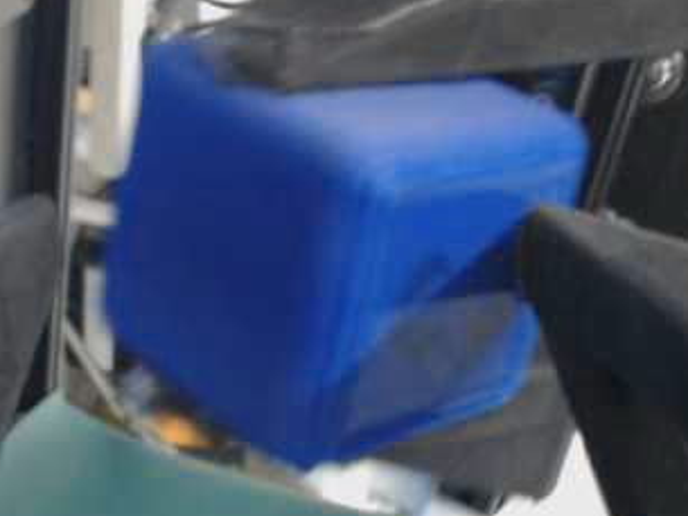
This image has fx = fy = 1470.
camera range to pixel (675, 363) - 114 millimetres
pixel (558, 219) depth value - 147 millimetres
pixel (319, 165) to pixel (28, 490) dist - 699 millimetres
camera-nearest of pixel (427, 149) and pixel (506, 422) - pixel (427, 149)
